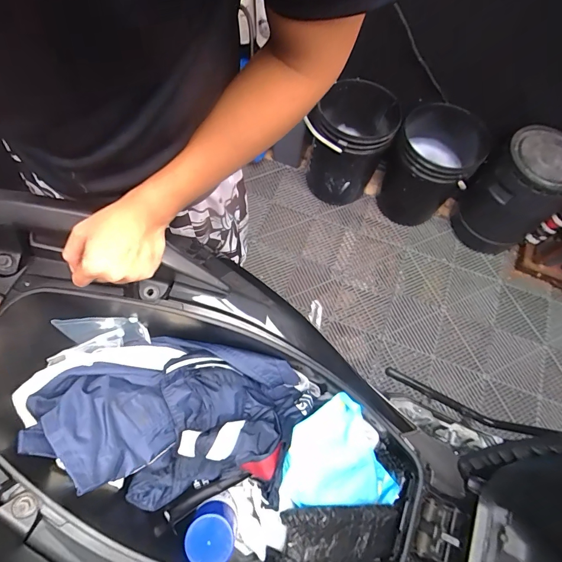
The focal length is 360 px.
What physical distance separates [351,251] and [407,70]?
65.8 centimetres

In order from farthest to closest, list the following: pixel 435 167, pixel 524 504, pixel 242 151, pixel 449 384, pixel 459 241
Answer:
pixel 459 241, pixel 449 384, pixel 435 167, pixel 524 504, pixel 242 151

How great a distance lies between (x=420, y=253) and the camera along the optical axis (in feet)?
4.83

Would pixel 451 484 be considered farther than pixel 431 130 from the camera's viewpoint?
No

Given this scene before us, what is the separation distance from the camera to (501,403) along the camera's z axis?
127.5 cm

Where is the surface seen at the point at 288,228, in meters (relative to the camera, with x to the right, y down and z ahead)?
(0.033, -0.222, 1.495)

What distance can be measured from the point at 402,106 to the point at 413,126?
7.8 cm

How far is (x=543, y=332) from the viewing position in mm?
1379

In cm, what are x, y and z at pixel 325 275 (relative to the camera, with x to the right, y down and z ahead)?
(17.9, -2.3, 142.9)

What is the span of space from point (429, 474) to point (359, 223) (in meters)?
1.08

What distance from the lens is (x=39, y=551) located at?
402 mm

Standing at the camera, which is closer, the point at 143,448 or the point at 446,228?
the point at 143,448

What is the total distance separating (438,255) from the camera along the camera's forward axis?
4.789ft

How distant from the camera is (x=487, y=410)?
1.27m

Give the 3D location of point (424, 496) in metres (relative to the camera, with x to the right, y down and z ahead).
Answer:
(0.230, 0.345, 0.573)

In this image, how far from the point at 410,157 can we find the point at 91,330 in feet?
3.62

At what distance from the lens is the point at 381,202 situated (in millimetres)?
1499

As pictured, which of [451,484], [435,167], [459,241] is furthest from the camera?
[459,241]

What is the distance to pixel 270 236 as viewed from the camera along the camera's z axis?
1473 millimetres

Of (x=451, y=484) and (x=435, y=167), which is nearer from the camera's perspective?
(x=451, y=484)

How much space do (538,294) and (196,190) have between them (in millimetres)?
1499

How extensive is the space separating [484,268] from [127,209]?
144.4 centimetres

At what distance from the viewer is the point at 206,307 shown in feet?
1.66
